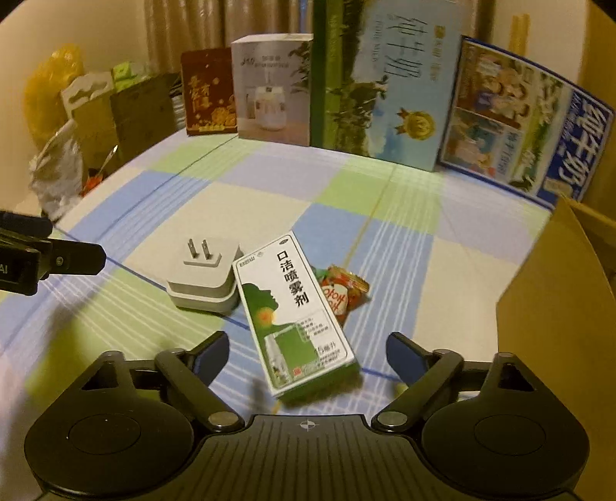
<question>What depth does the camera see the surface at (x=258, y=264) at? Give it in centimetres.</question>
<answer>about 21.3cm</answer>
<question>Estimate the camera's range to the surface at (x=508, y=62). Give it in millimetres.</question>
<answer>about 250mm</answer>
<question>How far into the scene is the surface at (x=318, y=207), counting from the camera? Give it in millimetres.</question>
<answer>about 323mm</answer>
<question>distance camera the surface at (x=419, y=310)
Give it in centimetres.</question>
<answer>about 22.9cm</answer>
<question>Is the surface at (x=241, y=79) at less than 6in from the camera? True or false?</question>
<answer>false</answer>
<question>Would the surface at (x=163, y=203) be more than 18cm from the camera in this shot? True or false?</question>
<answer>true</answer>
